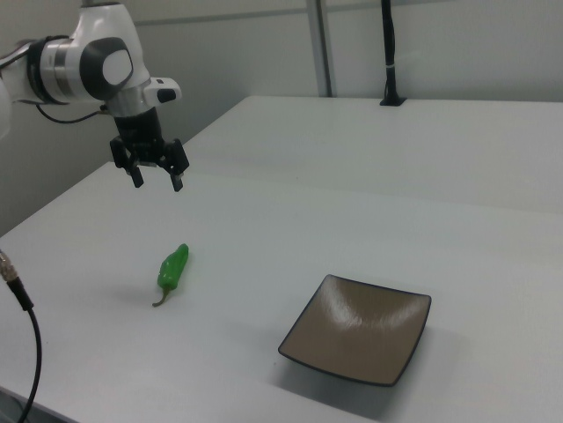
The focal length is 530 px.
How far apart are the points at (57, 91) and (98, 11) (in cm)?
14.1
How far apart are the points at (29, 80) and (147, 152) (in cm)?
23.7
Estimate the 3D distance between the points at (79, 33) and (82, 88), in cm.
9.0
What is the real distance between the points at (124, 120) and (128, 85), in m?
0.075
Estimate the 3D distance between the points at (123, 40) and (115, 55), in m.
0.055
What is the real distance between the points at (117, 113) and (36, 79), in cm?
14.5
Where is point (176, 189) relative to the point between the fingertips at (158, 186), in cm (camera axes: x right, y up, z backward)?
4.0, -0.8, 2.9
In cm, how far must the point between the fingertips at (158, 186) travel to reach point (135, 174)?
5.2
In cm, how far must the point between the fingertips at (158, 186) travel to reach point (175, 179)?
5.7
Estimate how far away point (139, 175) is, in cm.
106.6
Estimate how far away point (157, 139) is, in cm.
97.7
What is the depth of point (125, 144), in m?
1.008
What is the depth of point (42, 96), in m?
0.832
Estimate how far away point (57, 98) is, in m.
0.829
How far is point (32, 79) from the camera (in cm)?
81.5
